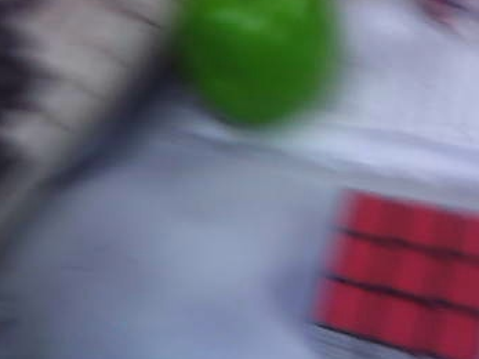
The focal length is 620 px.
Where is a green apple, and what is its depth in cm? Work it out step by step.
Pixel: (256, 40)
Endpoints: (176, 30), (334, 30)
Apparent size = 334 - 176 = 158 px
Physical size: about 7.3 cm
Depth = focal length * physical size / apparent size = 620 * 7.3 / 158 = 28.6 cm
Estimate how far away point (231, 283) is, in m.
0.301
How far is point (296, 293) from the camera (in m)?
0.292
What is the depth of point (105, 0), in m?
0.337
